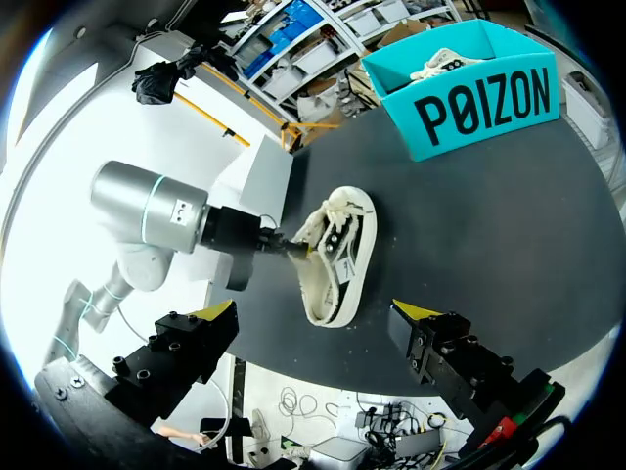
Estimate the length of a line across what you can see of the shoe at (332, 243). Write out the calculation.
Physical span ≈ 24.4 cm
Edge pixels: (312, 322), (347, 186)
Apparent span = √((347 - 312)² + (322 - 186)²) = 140 px
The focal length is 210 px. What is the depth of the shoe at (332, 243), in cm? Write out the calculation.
Distance = focal length × physical span / apparent span = 210 × 24.4 / 140 = 36.6 cm
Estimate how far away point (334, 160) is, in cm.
54.0
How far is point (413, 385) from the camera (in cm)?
20.1
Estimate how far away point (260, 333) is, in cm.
44.4
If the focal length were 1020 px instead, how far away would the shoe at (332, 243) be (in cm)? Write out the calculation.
Distance = focal length × physical span / apparent span = 1020 × 24.4 / 140 = 177.8 cm
